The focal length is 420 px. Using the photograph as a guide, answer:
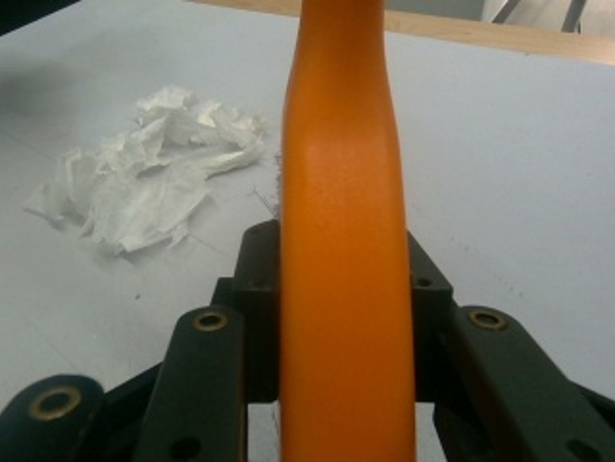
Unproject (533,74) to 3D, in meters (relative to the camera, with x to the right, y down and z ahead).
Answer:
(0.177, -0.123, 0.336)

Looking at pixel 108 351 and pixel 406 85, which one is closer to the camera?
pixel 108 351

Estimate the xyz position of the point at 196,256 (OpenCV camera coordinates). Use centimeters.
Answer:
(-6.3, 1.5, 23.6)

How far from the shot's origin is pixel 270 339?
0.256 ft

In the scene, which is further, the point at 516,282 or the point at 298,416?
the point at 516,282

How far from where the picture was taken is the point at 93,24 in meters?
0.516

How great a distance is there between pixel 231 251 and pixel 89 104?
245 mm

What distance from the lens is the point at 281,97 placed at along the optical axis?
35.1cm

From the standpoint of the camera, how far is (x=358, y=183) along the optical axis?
7.8cm

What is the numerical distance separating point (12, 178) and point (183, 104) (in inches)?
5.79

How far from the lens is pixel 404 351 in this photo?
0.070 m

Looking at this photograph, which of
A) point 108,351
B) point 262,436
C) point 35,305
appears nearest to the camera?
point 262,436

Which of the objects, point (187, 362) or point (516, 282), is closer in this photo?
point (187, 362)

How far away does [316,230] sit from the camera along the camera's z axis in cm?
7.5

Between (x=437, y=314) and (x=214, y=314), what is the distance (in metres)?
0.041

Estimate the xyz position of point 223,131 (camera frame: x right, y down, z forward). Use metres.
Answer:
(-0.059, -0.070, 0.292)

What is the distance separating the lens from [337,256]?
74 millimetres

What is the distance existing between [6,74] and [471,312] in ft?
1.780

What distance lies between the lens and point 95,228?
0.779ft

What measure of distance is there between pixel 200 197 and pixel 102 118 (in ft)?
0.545

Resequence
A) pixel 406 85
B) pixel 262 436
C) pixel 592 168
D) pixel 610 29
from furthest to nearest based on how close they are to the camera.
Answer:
1. pixel 610 29
2. pixel 406 85
3. pixel 592 168
4. pixel 262 436

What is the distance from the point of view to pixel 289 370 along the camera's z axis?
0.070m

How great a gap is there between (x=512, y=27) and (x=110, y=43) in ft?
1.441
